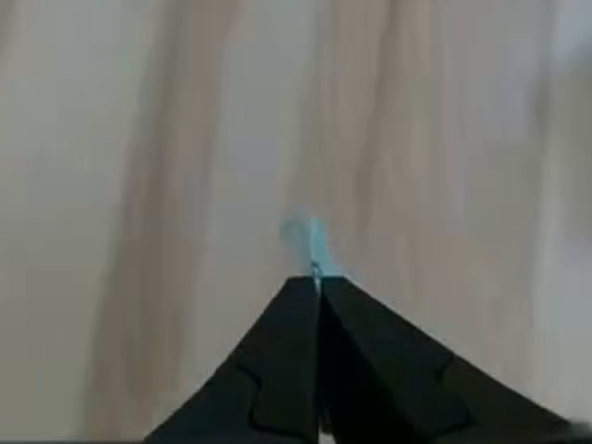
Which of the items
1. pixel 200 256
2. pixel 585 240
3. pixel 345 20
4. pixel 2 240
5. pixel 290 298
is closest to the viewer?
pixel 290 298

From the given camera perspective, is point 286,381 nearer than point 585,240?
Yes

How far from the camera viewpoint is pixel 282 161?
7.28 inches

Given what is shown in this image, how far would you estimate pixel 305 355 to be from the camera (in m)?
0.078

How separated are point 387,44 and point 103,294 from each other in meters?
0.116

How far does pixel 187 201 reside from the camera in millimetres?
172

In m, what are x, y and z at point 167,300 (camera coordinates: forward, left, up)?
(0.168, 0.034, -0.020)

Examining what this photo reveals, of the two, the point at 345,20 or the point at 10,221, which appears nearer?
the point at 10,221

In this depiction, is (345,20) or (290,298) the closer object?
(290,298)

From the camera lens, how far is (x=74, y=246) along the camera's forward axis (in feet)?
0.522

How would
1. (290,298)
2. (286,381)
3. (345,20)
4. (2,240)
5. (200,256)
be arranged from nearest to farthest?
(286,381) < (290,298) < (2,240) < (200,256) < (345,20)

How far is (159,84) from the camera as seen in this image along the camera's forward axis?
17.1 centimetres

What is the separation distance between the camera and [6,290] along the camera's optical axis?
152 millimetres

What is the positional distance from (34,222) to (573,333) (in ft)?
0.583

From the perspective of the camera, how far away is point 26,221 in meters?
0.154

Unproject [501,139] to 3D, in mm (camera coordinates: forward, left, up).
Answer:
(220, -69, 28)

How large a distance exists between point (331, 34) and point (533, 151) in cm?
8.4

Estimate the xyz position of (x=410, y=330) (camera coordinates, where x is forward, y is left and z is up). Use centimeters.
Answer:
(8.6, -1.5, -1.4)

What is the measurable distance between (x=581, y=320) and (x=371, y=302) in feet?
0.521

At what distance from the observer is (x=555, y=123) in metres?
0.230

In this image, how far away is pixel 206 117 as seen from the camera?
6.93 inches

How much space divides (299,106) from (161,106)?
4.2 cm

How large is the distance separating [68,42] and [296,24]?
6.7 cm
